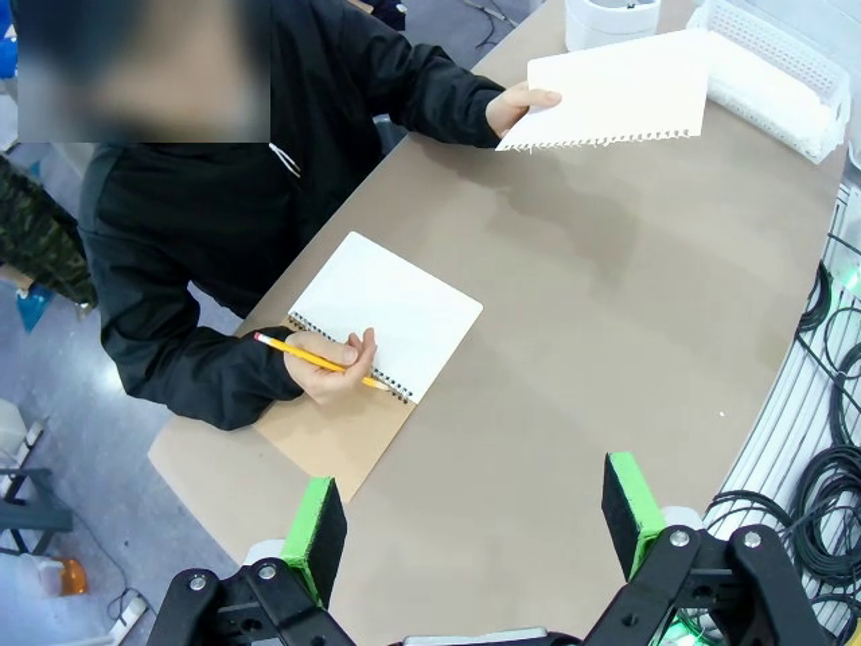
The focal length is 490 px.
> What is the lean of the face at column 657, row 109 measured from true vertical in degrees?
about 58°
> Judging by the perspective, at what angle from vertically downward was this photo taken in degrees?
about 21°
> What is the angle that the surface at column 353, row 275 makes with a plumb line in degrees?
about 89°
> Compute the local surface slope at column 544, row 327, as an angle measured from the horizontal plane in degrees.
about 0°
